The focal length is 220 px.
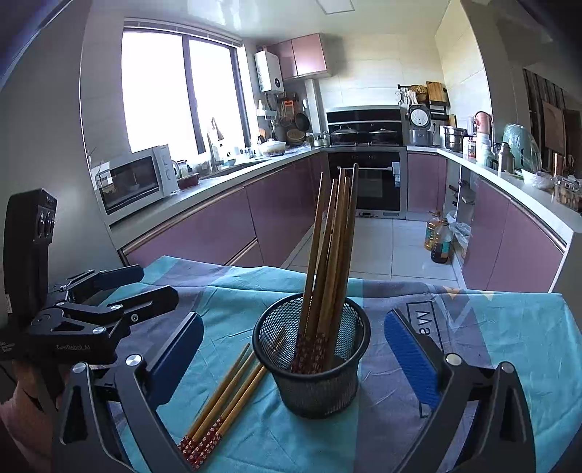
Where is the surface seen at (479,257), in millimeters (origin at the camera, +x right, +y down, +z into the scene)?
(1011, 33, 894)

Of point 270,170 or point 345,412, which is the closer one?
point 345,412

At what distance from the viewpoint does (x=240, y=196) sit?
3.683 ft

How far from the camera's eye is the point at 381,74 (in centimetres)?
191.1

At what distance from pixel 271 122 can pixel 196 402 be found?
2.620 meters

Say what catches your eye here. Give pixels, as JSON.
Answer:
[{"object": "black mesh holder", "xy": [313, 368]}]

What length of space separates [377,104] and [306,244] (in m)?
1.942

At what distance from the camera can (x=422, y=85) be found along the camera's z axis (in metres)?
1.741

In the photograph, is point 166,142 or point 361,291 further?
point 166,142

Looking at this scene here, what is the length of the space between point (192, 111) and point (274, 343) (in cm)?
196.7

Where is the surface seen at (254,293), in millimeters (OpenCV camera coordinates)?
(-62, 66, 346)

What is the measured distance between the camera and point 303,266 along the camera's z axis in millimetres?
1746

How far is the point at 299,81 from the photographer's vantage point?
228.4 centimetres

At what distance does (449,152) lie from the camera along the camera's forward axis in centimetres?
132.1

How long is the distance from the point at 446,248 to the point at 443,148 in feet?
3.330

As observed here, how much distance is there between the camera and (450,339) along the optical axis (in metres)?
0.211

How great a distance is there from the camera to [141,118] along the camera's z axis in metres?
1.061

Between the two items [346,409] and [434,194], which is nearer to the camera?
[346,409]
